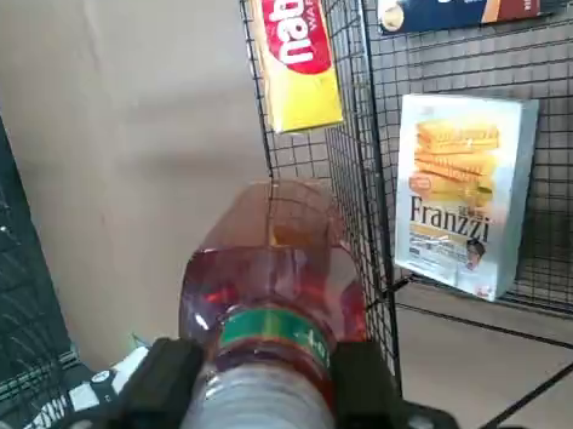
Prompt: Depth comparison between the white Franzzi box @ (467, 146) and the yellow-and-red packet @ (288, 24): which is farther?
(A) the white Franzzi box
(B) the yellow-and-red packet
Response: (A) the white Franzzi box

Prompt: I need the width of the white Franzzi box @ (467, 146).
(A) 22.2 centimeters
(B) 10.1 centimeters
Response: (B) 10.1 centimeters

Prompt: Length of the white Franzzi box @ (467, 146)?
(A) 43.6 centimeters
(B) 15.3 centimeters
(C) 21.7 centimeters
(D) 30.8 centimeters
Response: (B) 15.3 centimeters

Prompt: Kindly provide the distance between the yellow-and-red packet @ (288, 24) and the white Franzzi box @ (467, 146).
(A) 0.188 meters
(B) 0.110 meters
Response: (A) 0.188 meters

